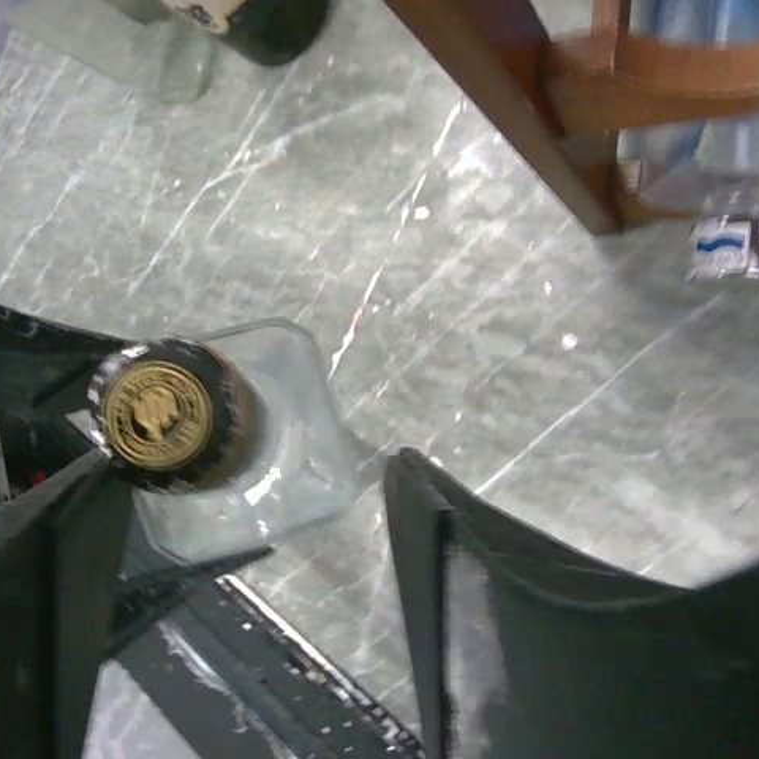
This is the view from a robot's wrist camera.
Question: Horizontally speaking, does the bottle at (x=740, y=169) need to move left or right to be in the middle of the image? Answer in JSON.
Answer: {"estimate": "left"}

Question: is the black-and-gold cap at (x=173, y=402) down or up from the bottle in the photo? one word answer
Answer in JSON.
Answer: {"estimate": "down"}

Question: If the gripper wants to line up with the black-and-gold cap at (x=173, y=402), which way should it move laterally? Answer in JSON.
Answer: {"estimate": "left"}

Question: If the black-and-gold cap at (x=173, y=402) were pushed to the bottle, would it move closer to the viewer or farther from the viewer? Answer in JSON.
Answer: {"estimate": "farther"}

